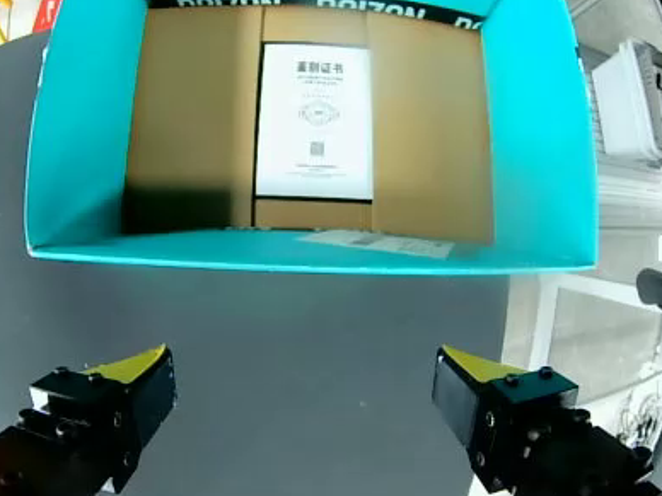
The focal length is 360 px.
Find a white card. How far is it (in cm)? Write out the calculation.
Pixel: (313, 121)
Endpoints: (258, 120), (370, 124)
Apparent span = √((370 − 258)² + (124 − 120)²) = 112 px
Actual span ≈ 11.2 cm
Depth = focal length × actual span ÷ apparent span = 360 × 11.2 ÷ 112 = 36.0 cm
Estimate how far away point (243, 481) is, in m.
0.35
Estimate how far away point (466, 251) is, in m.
0.27
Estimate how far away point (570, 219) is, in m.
0.22
